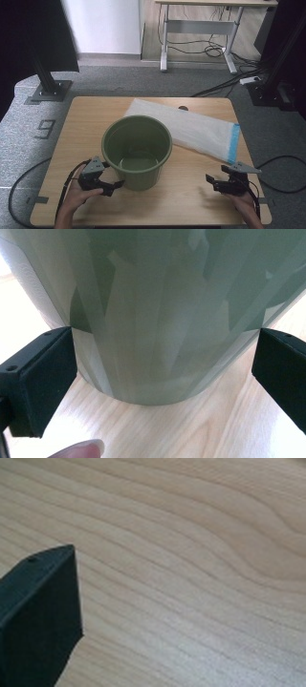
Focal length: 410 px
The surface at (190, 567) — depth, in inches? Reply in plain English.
Maybe 6.4 inches.

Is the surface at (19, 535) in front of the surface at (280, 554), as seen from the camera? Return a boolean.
False

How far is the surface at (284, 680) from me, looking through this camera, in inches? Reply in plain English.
5.1 inches.

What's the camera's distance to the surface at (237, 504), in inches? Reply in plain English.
Somewhere near 7.0 inches.

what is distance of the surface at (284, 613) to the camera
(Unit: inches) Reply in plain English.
5.6 inches.

